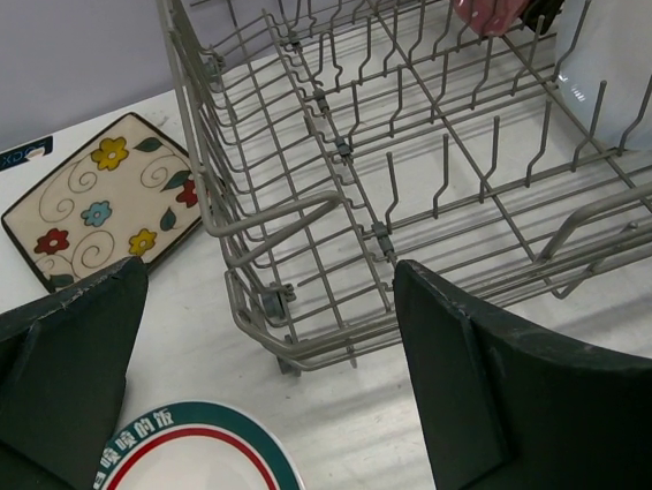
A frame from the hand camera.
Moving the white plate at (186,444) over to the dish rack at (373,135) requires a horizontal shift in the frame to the right.
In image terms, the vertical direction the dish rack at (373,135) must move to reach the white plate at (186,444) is down.
